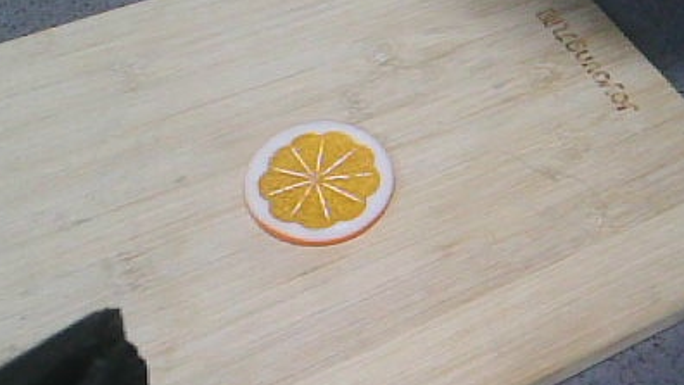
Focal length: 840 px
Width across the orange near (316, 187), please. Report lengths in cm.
5.7
